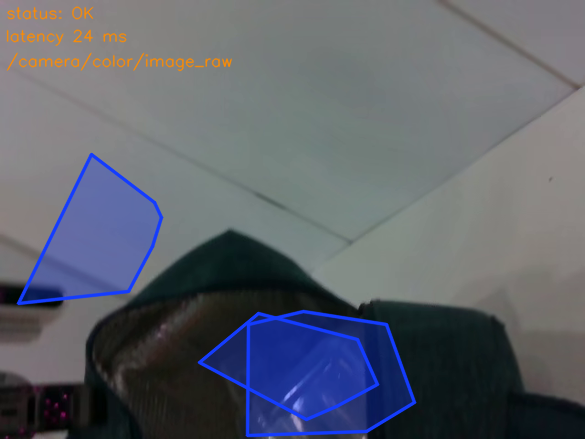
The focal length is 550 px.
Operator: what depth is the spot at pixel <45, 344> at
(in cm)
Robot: Roughly 120.4cm.
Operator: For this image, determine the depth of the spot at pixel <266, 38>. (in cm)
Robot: Roughly 45.9cm.
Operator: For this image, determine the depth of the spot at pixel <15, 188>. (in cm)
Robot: Roughly 88.6cm.
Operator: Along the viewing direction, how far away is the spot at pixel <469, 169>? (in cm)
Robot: Roughly 51.9cm.
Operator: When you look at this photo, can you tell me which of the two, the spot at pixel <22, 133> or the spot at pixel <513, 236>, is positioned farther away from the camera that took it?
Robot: The spot at pixel <22, 133>.
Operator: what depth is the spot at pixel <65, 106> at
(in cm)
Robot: Roughly 63.3cm.
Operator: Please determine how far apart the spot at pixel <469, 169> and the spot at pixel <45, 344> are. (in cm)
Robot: Roughly 103.1cm.
